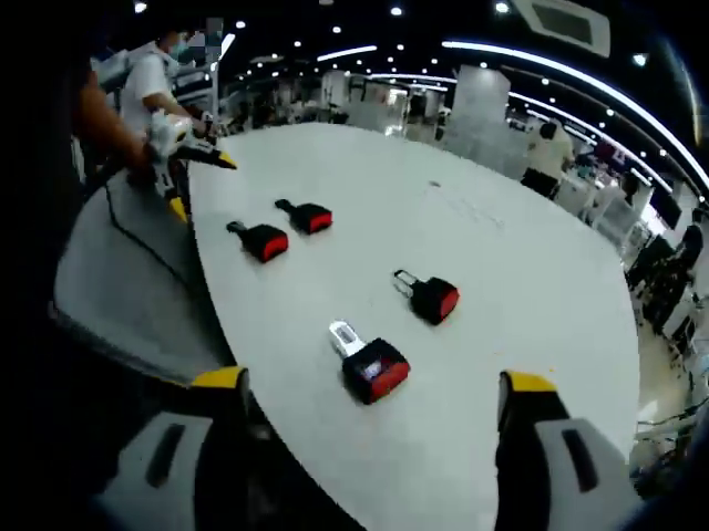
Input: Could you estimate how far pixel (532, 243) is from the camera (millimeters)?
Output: 485 mm.
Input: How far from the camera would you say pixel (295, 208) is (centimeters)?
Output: It's 35.2 cm away.
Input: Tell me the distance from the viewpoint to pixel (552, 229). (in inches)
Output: The camera is 24.1 in from pixel (552, 229).
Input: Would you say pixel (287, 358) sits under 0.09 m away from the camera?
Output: No.
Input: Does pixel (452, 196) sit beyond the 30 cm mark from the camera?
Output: Yes.
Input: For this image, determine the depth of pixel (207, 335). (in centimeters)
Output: Approximately 20.5 cm.
